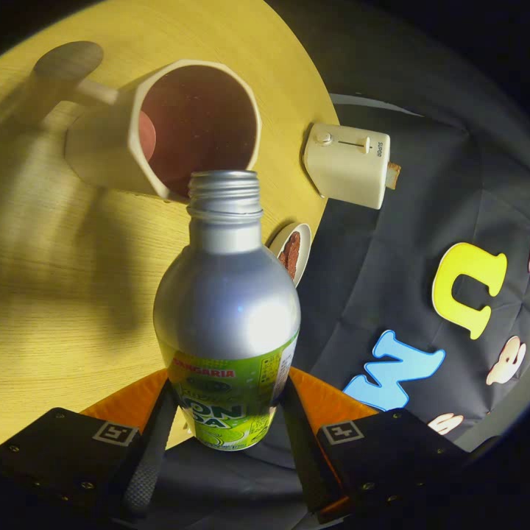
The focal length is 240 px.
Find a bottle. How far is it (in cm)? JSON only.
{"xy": [227, 310], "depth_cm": 8.1}
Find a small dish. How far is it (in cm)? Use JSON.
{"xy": [276, 241], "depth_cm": 43.6}
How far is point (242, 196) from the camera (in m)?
0.081
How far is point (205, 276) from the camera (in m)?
0.084
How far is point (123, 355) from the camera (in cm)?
25.3
